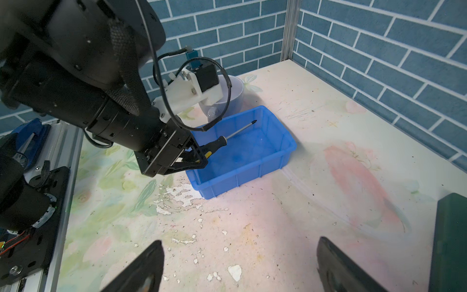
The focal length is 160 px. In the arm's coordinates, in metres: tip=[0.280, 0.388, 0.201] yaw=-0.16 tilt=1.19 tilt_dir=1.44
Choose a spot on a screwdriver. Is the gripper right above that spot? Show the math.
Screwdriver: pixel (211, 147)
Where the gripper would land: (243, 280)
Offset right in the picture ≈ -0.049 m
Offset up in the picture ≈ 0.160 m
Picture right, in the arm's axes = (cos(yaw), sin(yaw)) = (cos(-0.16), sin(-0.16)) = (0.987, -0.159)
Picture up, in the arm's axes = (-sin(yaw), cos(yaw)) = (0.159, 0.987)
Move = offset right * picture right + offset up * picture up = -0.049 * (0.987, -0.159) + 0.160 * (0.159, 0.987) = (-0.023, 0.166) m
Goal = tip + move = (0.280, 0.388) + (-0.023, 0.166) = (0.257, 0.554) m
Length of the move = sqrt((-0.023)^2 + 0.166^2) = 0.168 m
Lined up (within 0.02 m)? 0.168 >= 0.02, so no
